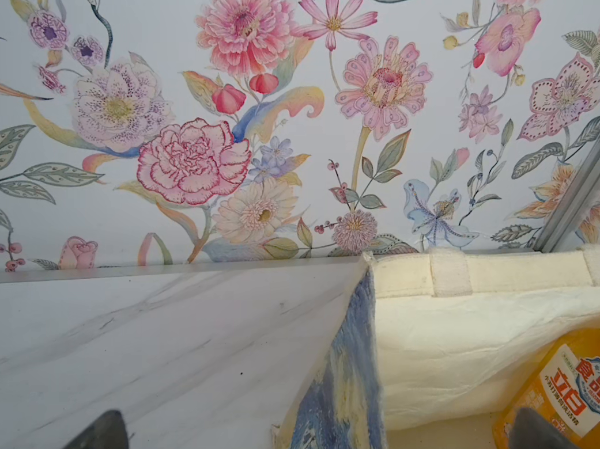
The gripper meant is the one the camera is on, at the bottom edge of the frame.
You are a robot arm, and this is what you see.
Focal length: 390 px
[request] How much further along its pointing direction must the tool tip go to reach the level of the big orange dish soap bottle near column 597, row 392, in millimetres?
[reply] 182 mm along the approach axis.
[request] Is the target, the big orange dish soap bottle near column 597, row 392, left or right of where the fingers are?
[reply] Should be right.
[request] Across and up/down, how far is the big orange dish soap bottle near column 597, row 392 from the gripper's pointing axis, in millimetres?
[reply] The gripper should go 250 mm right and 206 mm down.
